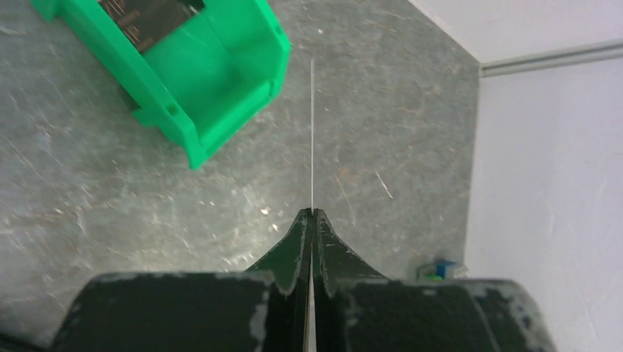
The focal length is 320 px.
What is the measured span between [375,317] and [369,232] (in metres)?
0.480

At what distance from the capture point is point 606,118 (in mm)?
624

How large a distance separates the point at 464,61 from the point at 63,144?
0.732 m

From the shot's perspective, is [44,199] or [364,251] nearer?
[44,199]

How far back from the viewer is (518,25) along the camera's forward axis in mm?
582

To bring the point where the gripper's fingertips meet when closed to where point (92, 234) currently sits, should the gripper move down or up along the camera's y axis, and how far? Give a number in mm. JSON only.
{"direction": "down", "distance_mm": 26}

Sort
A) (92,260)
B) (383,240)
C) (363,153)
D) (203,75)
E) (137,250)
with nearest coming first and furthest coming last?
(92,260) → (137,250) → (203,75) → (363,153) → (383,240)

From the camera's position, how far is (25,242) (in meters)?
0.220

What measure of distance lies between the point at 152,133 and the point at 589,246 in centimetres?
79.4

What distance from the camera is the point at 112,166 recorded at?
253mm

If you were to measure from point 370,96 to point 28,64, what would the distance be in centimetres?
38.3

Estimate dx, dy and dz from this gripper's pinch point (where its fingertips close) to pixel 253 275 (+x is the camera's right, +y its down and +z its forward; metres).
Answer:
(-0.005, -0.008, -0.115)

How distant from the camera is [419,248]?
2.019 ft

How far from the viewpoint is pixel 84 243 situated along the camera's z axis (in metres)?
0.243

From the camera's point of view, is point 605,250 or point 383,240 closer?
point 383,240

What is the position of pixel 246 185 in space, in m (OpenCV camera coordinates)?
(-0.075, 0.009, 0.340)

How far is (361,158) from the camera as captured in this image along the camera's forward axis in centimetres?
47.0

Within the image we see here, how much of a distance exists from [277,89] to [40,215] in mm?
212

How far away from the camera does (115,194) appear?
256 mm

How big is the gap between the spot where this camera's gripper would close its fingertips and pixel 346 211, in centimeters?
31.1

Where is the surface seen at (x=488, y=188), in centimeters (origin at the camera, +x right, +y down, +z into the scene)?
(41.9, 2.6, 77.0)

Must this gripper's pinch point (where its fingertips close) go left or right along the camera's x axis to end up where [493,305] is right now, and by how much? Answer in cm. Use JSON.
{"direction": "right", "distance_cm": 2.0}

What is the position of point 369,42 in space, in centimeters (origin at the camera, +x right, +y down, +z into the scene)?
(7.7, -19.9, 46.5)

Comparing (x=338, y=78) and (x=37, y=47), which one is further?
(x=338, y=78)

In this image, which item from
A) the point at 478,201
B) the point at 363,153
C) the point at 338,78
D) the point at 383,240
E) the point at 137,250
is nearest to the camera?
the point at 137,250

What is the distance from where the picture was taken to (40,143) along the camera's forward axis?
0.728 ft

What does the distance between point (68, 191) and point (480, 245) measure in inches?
32.03
